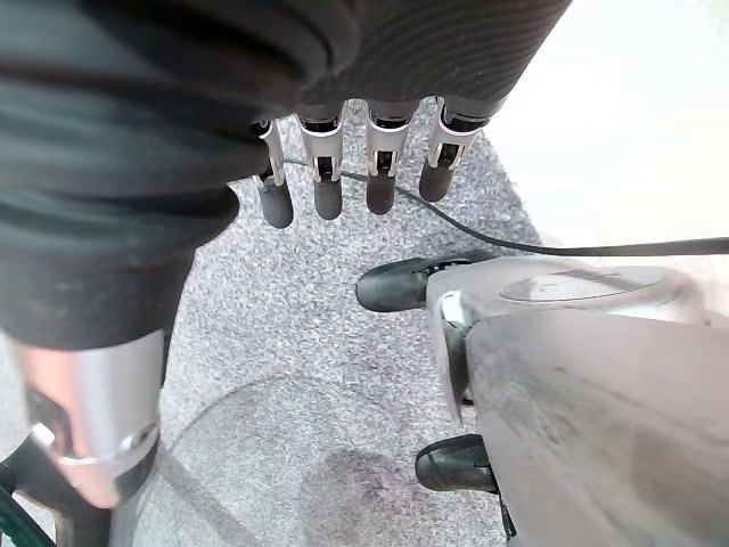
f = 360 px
Ranking pixel x=243, y=411 and pixel x=576, y=331 by depth, the farther comes out as pixel x=243, y=411.
